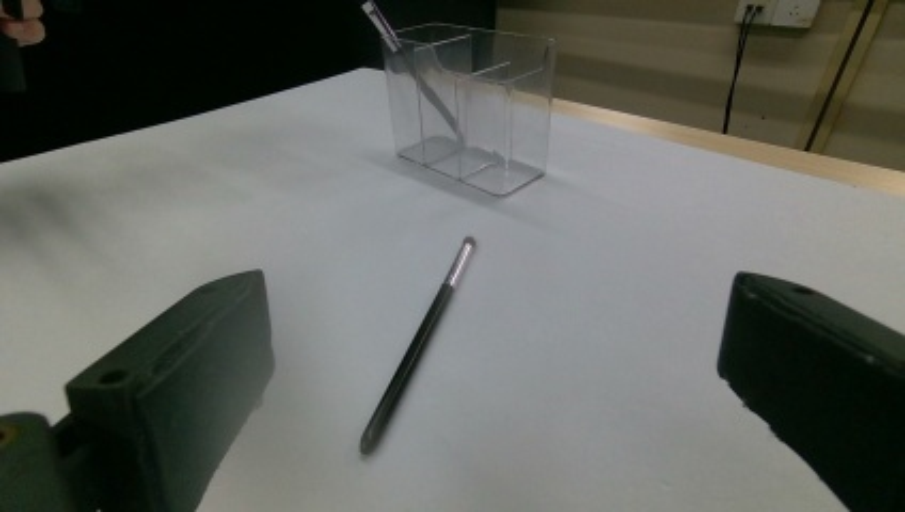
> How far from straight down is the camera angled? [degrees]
54 deg
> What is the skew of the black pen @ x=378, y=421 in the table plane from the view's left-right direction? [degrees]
60 deg
